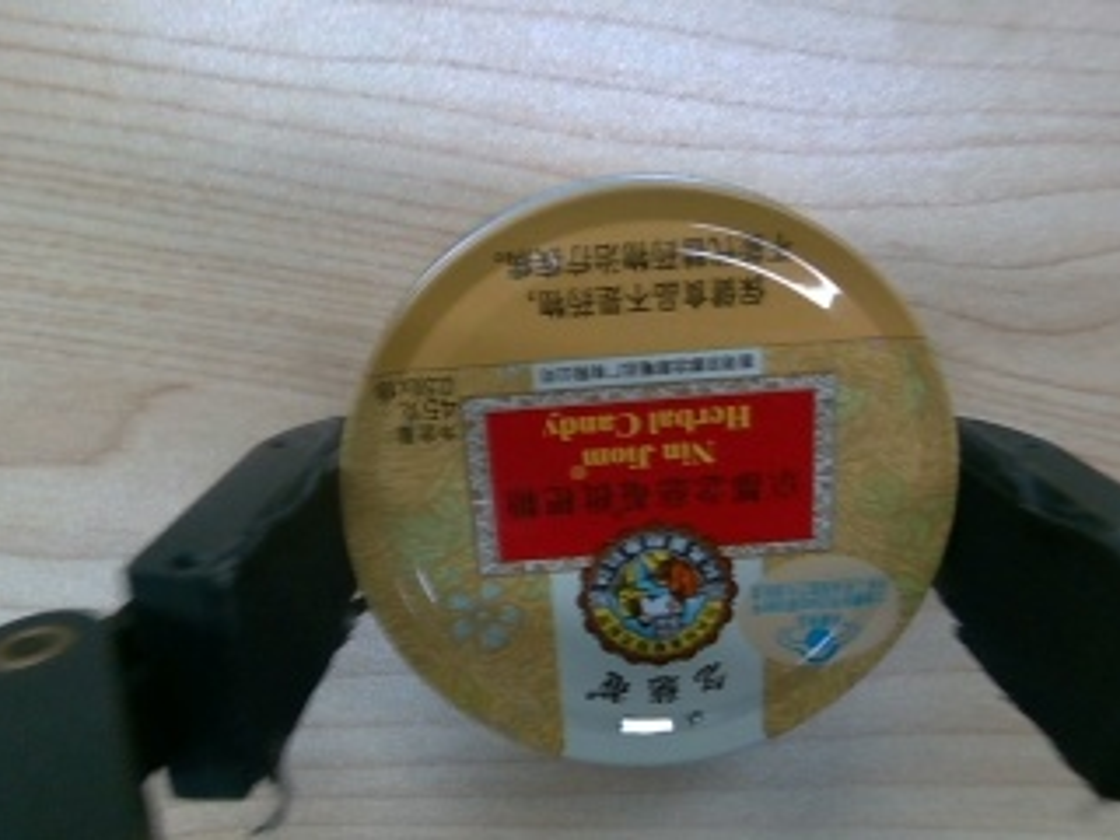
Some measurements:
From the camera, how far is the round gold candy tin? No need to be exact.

roughly 0.07 meters

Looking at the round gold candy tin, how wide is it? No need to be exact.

roughly 0.06 meters

